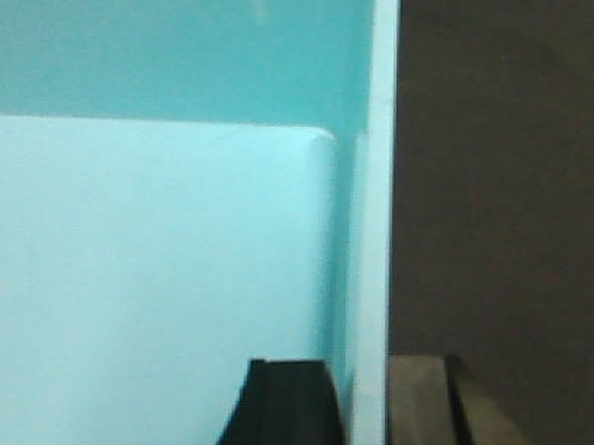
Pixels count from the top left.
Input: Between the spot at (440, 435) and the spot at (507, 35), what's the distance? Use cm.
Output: Approximately 71.4 centimetres.
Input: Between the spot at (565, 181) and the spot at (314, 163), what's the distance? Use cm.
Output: Approximately 44.4 centimetres.
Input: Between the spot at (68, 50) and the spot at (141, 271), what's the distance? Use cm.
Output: Approximately 7.4 centimetres.
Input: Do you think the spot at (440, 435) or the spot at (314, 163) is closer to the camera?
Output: The spot at (440, 435).
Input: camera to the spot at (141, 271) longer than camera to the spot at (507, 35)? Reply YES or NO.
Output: NO.
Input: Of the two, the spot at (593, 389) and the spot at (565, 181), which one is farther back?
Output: The spot at (565, 181).
